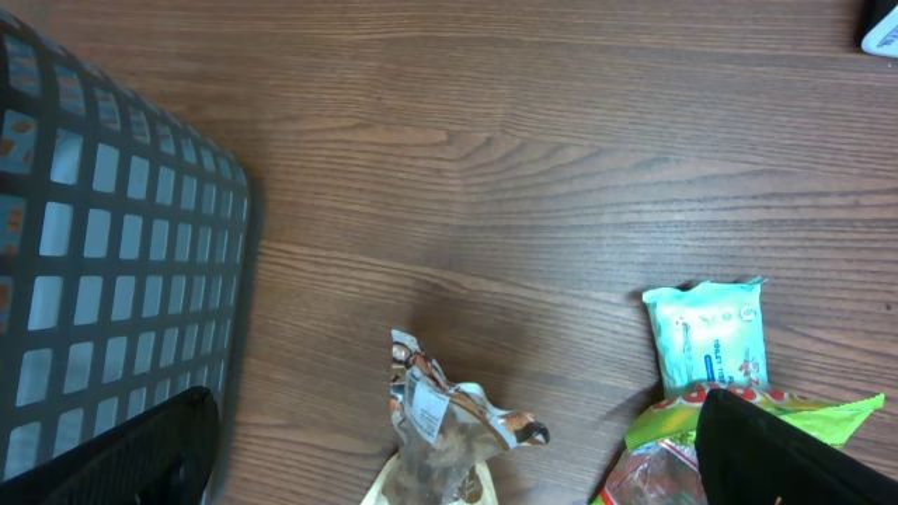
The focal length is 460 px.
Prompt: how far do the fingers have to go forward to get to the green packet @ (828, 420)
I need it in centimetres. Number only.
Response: 12.5

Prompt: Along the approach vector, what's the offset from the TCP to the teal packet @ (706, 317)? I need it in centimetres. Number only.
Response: 20.1

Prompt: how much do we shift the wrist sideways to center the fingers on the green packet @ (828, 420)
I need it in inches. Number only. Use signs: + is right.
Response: 8.8

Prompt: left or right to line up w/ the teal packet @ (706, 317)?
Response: right

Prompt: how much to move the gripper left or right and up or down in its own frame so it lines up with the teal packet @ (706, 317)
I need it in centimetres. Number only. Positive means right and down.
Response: 18.3, 11.2

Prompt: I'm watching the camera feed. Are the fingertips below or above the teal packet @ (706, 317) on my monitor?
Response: below

